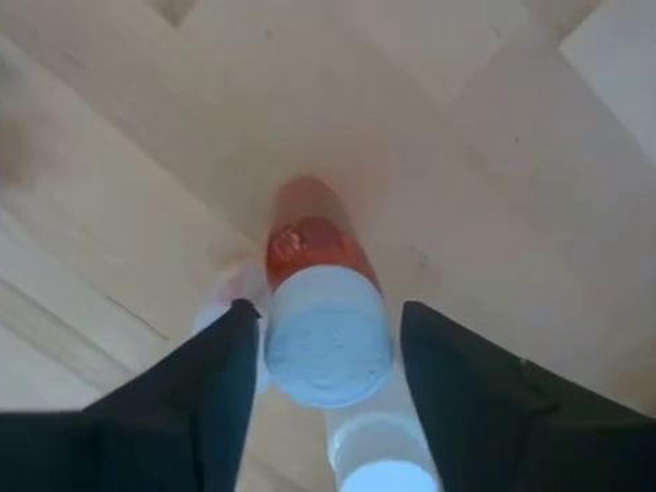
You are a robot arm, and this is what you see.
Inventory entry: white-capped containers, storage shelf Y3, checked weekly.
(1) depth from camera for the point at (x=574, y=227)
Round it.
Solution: 20 centimetres
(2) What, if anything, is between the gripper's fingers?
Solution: A reddish-orange container with a white cap is between the fingers, though it isn't clear whether they are touching it.
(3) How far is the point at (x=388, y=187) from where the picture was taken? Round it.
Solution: 19 centimetres
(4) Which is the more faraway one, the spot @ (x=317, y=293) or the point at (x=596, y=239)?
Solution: The point at (x=596, y=239)
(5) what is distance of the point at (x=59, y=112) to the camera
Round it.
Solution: 17 centimetres
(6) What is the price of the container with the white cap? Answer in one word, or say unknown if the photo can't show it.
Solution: Unknown
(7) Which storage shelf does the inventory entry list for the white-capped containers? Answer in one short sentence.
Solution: The entry lists storage shelf Y3.
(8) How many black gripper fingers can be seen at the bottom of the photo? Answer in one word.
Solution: Two
